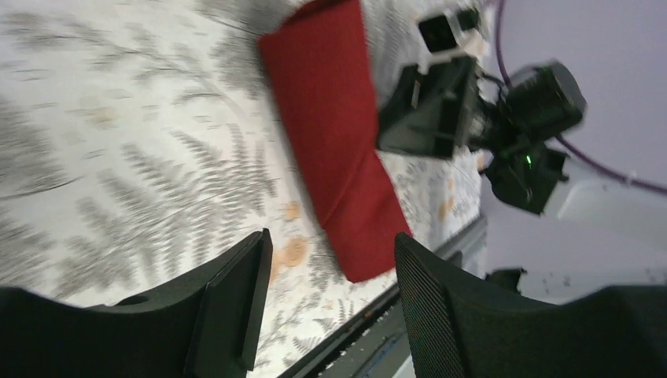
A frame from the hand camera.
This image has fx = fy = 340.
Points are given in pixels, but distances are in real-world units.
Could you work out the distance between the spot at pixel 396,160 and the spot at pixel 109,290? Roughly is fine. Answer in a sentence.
The straight-line distance between the spot at pixel 396,160 and the spot at pixel 109,290 is 0.34 metres.
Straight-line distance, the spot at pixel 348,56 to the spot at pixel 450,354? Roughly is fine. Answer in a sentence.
Going straight from the spot at pixel 348,56 to the spot at pixel 450,354 covers 0.22 metres.
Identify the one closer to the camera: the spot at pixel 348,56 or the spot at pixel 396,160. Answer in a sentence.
In the comparison between the spot at pixel 348,56 and the spot at pixel 396,160, the closer to the camera is the spot at pixel 348,56.
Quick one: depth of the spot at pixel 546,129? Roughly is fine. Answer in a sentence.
The distance from the camera to the spot at pixel 546,129 is 0.34 metres.
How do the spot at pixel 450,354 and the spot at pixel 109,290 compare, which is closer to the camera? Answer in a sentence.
Of the spot at pixel 109,290 and the spot at pixel 450,354, the one nearer the lens is the spot at pixel 450,354.
